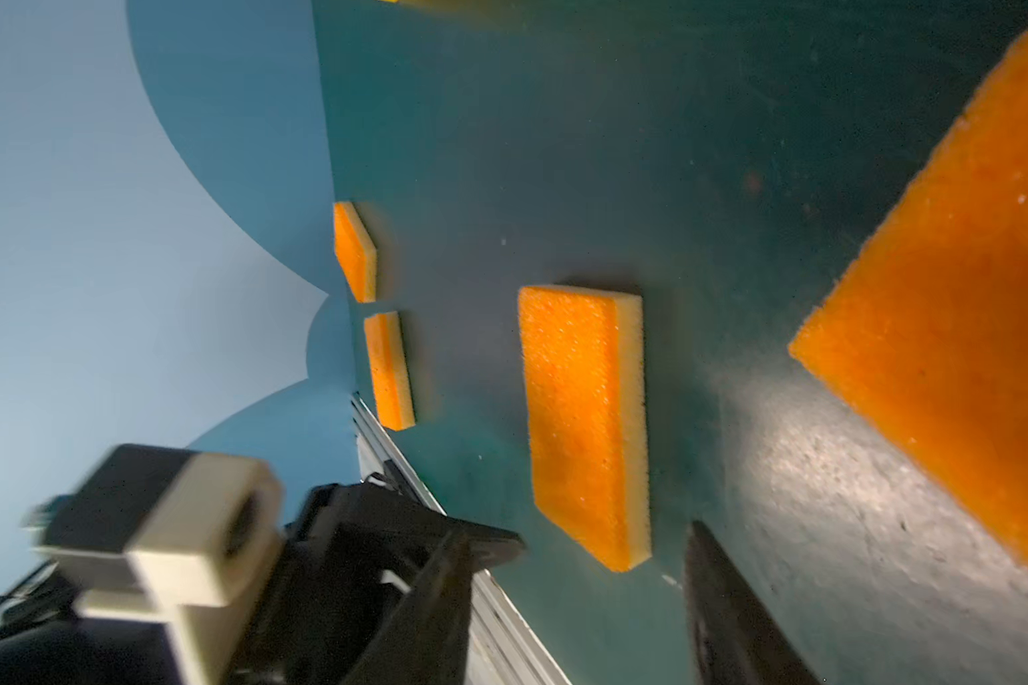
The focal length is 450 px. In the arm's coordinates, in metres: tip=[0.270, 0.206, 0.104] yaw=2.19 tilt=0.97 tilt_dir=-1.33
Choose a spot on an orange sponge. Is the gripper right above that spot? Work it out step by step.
Orange sponge: pixel (1007, 332)
Where the gripper would land: (784, 429)
Gap right in the picture ~ 0.053 m
Gap up in the picture ~ 0.043 m
Picture right, in the arm's axes = (cos(yaw), sin(yaw)) = (cos(2.19), sin(2.19)) = (-0.580, 0.814)
Picture up, in the arm's axes = (-sin(yaw), cos(yaw)) = (-0.814, -0.580)
Move = gap right * picture right + gap up * picture up = 0.053 * (-0.580, 0.814) + 0.043 * (-0.814, -0.580) = (-0.066, 0.018) m
New position = tip + move = (0.270, 0.206) + (-0.066, 0.018) = (0.204, 0.224) m
Distance to move = sqrt((-0.066)**2 + 0.018**2) = 0.068 m
Lined up (within 0.02 m)? 0.068 >= 0.02, so no
